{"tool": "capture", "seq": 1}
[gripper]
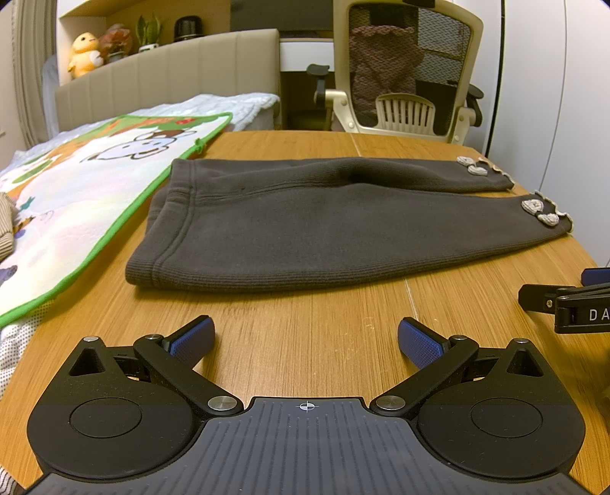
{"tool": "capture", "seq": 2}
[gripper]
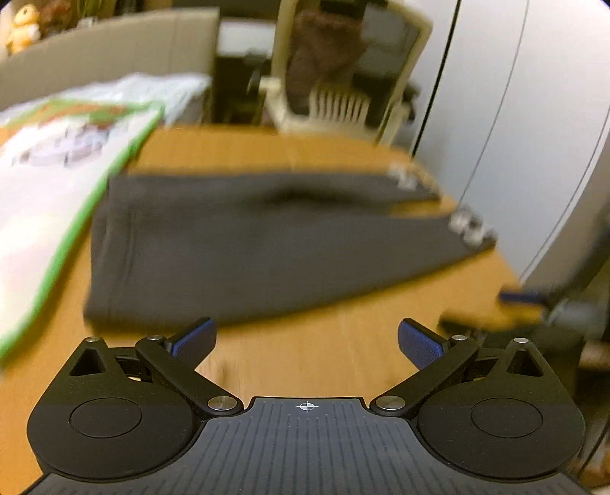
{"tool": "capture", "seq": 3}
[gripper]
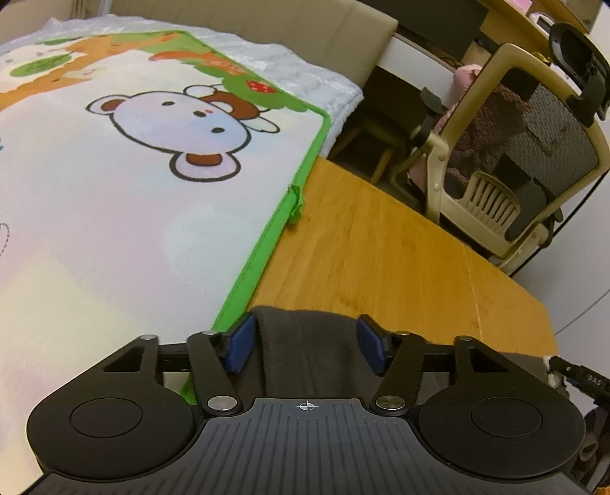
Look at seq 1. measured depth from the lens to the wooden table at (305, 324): 6.2 inches
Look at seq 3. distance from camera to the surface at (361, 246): 10.4 inches
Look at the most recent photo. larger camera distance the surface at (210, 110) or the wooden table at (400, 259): The surface at (210, 110)
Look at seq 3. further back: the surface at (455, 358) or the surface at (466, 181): The surface at (466, 181)
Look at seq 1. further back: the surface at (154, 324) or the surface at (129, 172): The surface at (129, 172)
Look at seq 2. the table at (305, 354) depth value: 7.1 inches
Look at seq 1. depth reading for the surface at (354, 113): 31.4 inches
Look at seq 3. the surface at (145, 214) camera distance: 6.7 inches
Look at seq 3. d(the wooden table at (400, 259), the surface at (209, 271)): 7.6 inches
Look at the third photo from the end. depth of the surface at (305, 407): 2.3 inches
